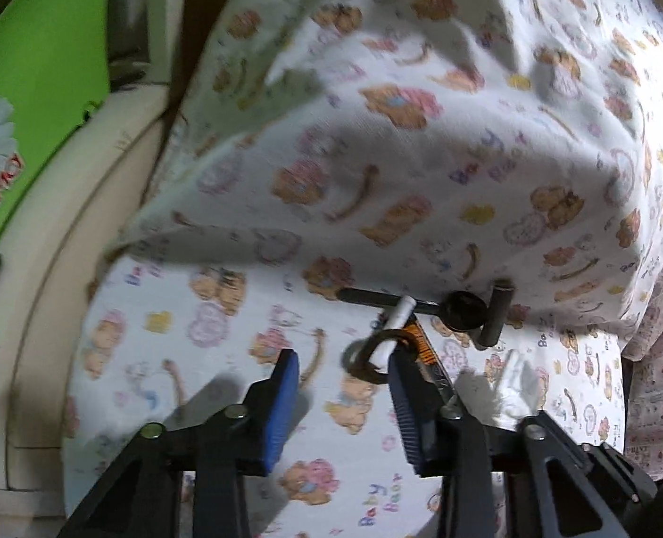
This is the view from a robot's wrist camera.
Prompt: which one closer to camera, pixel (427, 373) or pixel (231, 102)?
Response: pixel (427, 373)

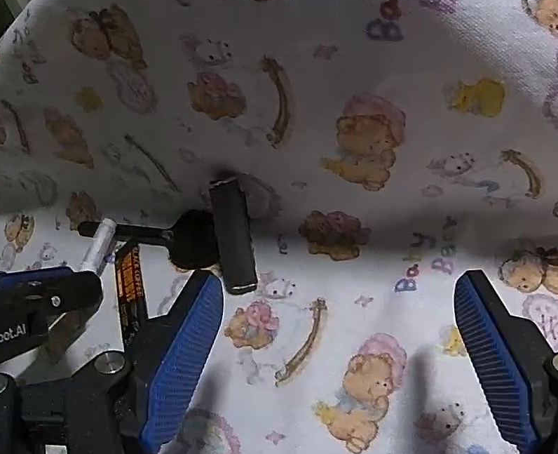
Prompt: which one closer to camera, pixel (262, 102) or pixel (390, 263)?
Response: pixel (262, 102)

